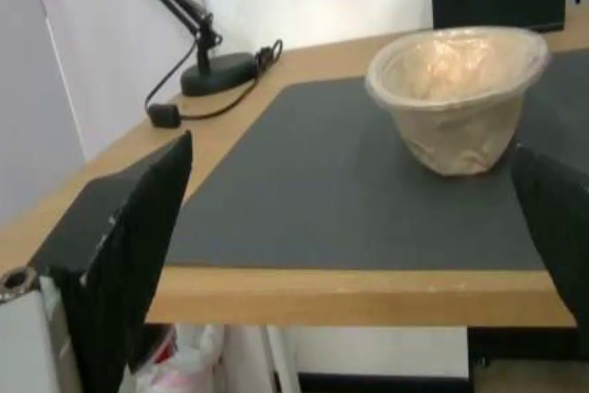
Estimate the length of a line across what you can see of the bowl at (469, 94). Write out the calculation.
Real size ≈ 13.5 cm
Opposite edges: (379, 51), (518, 118)
Size in pixels = √((518 - 379)² + (118 - 51)²) = 154 px
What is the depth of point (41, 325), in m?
0.070
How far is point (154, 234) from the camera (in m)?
0.104
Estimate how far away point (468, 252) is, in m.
0.292
